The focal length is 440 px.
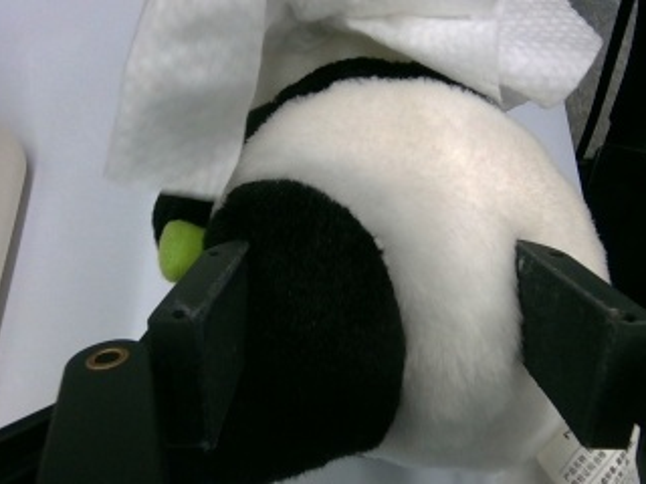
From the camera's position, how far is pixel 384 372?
3.49 inches

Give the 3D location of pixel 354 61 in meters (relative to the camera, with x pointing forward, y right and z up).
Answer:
(0.138, 0.010, 0.057)

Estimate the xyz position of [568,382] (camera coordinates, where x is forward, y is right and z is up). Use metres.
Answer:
(0.074, 0.043, -0.024)

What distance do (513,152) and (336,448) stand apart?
0.263ft

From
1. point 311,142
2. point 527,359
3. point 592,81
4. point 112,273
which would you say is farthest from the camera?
point 592,81

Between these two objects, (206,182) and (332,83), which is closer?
(206,182)

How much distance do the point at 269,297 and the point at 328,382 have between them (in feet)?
0.070

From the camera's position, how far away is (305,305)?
0.300ft

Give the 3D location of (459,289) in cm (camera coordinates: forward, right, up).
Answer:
(9.1, 2.9, -1.0)

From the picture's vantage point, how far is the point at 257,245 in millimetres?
98

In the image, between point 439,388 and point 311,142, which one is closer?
point 439,388

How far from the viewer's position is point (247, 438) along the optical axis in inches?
3.57

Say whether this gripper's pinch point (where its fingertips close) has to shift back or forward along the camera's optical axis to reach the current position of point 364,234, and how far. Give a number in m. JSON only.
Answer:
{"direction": "back", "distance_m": 0.018}

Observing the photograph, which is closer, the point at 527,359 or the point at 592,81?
the point at 527,359

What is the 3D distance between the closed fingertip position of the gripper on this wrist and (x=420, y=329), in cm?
2.5

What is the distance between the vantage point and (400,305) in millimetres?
92

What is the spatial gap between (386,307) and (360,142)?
0.147 feet

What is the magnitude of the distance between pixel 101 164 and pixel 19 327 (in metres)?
0.111

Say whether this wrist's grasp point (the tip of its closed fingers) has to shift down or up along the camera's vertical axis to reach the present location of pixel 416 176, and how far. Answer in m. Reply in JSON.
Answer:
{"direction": "up", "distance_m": 0.022}

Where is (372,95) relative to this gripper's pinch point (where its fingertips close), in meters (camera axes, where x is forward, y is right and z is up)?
(0.011, 0.000, 0.049)

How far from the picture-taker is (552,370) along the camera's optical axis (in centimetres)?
7.9

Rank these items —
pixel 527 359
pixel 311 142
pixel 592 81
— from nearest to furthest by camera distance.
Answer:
1. pixel 527 359
2. pixel 311 142
3. pixel 592 81

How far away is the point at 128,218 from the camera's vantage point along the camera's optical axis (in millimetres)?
276

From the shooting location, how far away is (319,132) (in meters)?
0.122

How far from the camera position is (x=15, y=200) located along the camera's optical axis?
28.2 cm

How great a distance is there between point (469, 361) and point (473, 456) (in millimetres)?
24

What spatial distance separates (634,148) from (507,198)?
44.5 centimetres
